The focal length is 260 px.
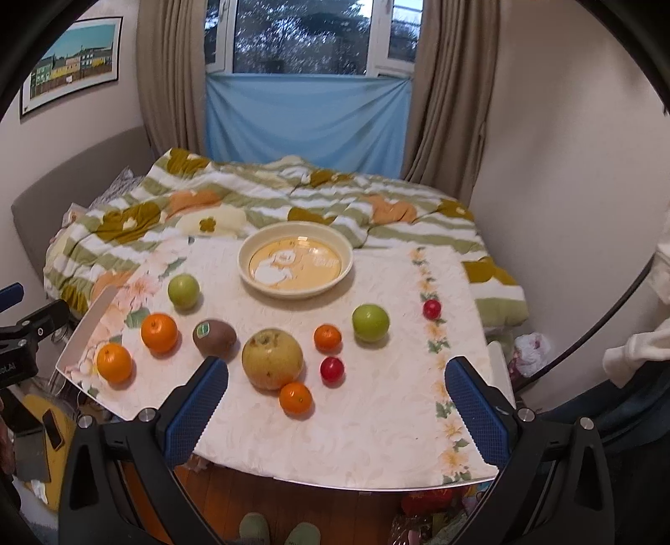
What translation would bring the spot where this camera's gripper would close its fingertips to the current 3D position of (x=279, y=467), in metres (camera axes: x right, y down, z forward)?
(-0.060, 0.155, 0.090)

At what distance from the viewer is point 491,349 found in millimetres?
324

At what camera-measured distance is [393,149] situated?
1.46 meters

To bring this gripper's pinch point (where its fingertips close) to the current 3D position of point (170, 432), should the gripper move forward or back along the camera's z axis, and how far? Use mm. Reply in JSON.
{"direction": "back", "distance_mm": 72}

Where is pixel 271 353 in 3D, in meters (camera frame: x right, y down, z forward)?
(-0.068, 0.072, 0.263)

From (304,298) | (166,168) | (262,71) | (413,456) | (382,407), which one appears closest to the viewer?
(413,456)

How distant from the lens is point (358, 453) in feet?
0.78

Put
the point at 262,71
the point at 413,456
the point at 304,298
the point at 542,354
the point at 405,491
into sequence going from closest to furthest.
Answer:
the point at 405,491 < the point at 413,456 < the point at 304,298 < the point at 542,354 < the point at 262,71

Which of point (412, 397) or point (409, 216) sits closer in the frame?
point (412, 397)

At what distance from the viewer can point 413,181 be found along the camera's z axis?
1.44m

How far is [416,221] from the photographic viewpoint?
3.299ft

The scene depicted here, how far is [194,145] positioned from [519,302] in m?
1.86

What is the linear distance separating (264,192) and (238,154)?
79.5 cm

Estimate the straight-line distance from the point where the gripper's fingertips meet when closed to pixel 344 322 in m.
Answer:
0.25

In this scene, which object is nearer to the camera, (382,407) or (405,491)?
(405,491)

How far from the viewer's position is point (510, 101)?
774 millimetres

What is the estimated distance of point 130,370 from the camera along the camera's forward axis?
25.7cm

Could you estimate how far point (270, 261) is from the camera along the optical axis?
17.93 inches

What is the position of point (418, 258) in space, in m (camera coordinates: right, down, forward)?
(0.173, -0.057, 0.513)

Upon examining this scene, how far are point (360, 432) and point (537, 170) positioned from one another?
42.35 inches

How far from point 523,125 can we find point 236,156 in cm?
170.9

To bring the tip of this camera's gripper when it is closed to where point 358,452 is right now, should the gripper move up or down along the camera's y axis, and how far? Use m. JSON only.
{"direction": "down", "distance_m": 0.145}

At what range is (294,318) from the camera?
1.224ft

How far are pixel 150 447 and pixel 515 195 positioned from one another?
125.7 cm

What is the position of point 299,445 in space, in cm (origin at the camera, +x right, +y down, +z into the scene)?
(-4.0, 17.3, 24.2)

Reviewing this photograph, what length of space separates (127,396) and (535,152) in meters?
1.36

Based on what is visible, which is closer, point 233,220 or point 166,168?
point 233,220
